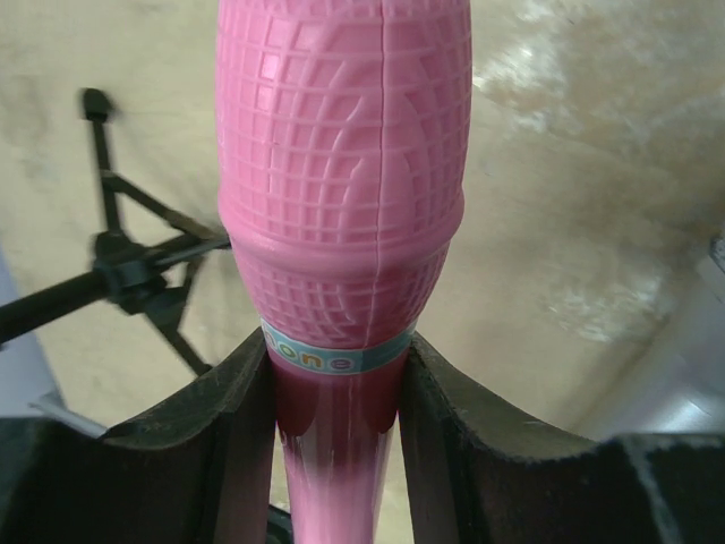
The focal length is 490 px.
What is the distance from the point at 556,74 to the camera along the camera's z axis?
0.157m

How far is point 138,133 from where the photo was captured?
280 mm

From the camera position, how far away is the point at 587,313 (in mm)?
179

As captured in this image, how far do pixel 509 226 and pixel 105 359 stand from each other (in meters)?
0.376

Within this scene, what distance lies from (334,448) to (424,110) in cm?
8.4

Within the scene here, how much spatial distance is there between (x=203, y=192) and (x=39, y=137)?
17.1cm

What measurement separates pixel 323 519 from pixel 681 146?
0.150 meters

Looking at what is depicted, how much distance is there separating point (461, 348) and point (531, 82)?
0.357 ft

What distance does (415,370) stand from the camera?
0.109 meters

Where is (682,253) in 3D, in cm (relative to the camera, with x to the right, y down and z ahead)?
(10.0, -0.6, 15.6)

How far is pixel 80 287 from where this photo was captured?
0.210 metres

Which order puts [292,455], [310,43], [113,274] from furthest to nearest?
[113,274] > [292,455] > [310,43]

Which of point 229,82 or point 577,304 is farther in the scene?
point 577,304

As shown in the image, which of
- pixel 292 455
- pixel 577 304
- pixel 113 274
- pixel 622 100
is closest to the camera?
pixel 292 455

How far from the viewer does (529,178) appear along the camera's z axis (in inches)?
6.80

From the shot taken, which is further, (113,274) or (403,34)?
(113,274)

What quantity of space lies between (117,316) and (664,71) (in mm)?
376

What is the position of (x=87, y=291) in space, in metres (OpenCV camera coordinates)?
(-0.121, 0.009, 0.211)

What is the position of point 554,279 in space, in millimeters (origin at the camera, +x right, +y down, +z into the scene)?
(70, 3, 181)

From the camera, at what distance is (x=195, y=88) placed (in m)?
0.242

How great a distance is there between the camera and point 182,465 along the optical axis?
2.41 inches

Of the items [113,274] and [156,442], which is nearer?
[156,442]

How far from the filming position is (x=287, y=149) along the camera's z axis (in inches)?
2.74
